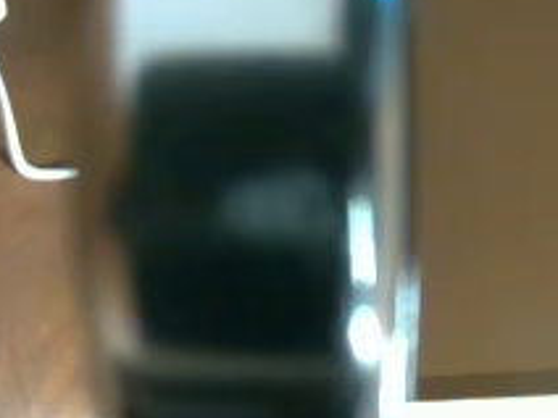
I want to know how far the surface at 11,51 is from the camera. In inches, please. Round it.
24 in
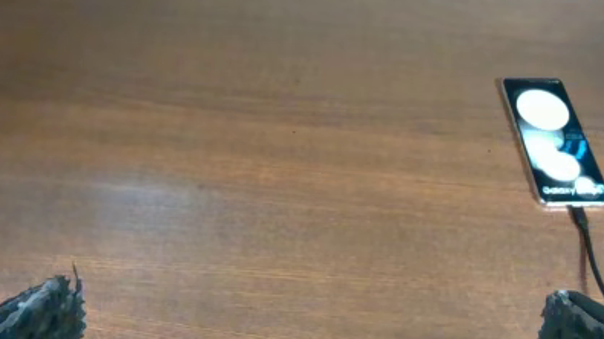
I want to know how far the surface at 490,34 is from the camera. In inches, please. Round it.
24 in
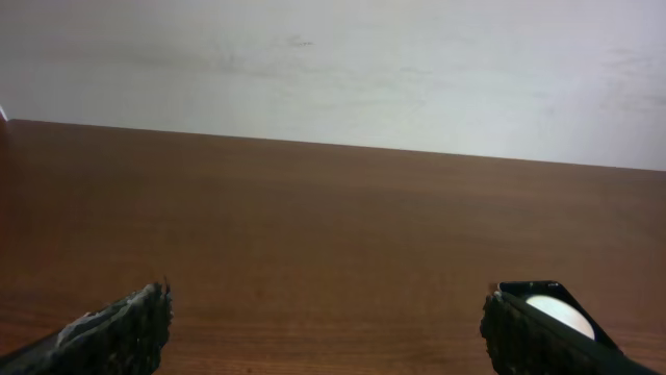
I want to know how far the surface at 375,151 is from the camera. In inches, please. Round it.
24 in
